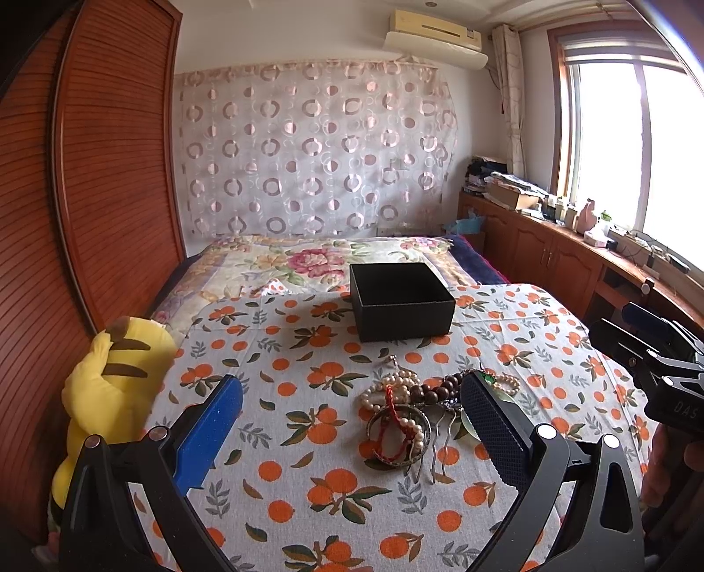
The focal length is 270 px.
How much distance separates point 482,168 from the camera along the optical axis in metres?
1.86

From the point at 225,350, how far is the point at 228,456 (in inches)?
6.28

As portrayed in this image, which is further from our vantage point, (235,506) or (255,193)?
(255,193)

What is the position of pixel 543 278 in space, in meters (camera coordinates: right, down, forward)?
(1.165, -0.126, 1.347)

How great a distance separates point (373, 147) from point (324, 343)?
2.00 m

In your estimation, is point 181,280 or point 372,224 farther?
point 372,224

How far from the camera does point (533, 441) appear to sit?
0.189 ft

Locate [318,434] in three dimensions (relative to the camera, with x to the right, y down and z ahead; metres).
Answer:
(-0.031, 0.129, 0.234)

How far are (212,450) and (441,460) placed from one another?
0.21 meters

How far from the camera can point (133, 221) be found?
0.74 metres

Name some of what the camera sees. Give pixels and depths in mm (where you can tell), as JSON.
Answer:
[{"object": "yellow striped plush toy", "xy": [110, 387]}, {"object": "open black box", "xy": [401, 300]}, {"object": "wooden wardrobe", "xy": [88, 176]}, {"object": "floral bedspread", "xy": [308, 260], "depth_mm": 1258}]

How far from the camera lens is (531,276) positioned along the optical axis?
1.46 m

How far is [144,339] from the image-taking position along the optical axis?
17.02 inches

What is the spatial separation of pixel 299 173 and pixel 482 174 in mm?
1498

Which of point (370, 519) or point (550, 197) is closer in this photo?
point (370, 519)

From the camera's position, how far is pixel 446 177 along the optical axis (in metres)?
2.08

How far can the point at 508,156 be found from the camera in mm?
1763

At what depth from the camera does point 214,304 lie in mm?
427
